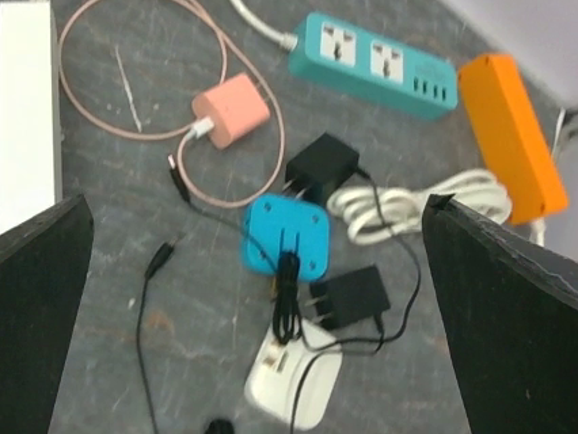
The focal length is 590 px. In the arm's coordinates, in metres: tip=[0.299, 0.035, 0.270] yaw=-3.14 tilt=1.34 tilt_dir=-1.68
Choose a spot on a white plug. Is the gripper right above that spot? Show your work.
White plug: pixel (284, 358)
Going straight down, the gripper lands at: (83, 324)
Gap right in the picture ≈ 0.130 m
Gap up in the picture ≈ -0.017 m
Picture right, in the arm's axes = (cos(yaw), sin(yaw)) = (cos(-3.14), sin(-3.14)) = (-1.000, -0.002)
Picture up, in the arm's axes = (-sin(yaw), cos(yaw)) = (0.002, -1.000)
Move = gap right × picture right + gap up × picture up = 0.130 × (-1.000, -0.002) + (-0.017) × (0.002, -1.000) = (-0.130, 0.017) m
Goal = tip + move = (0.299, 0.035) + (-0.130, 0.017) = (0.169, 0.052) m
Length of the move = √((-0.130)² + 0.017²) = 0.131 m
Lined up (within 0.02 m)? 0.131 ≥ 0.02, so no
